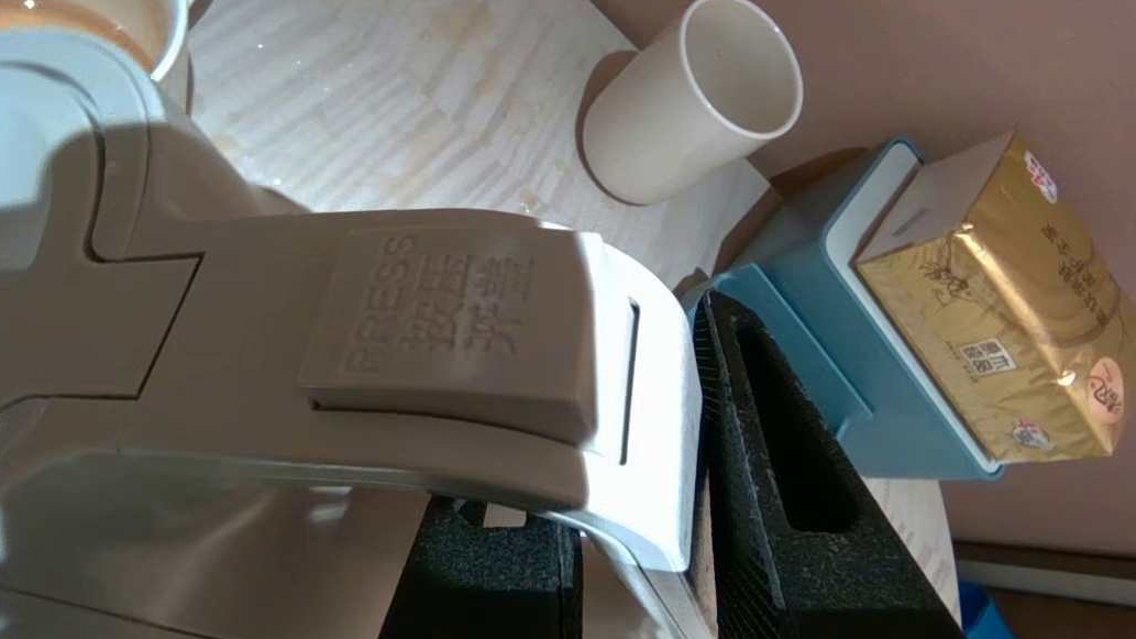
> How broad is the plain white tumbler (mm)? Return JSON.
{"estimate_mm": 65}
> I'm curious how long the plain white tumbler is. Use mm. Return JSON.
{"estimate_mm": 119}
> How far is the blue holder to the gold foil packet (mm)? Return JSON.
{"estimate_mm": 82}
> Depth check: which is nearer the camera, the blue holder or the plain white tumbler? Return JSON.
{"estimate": "plain white tumbler"}
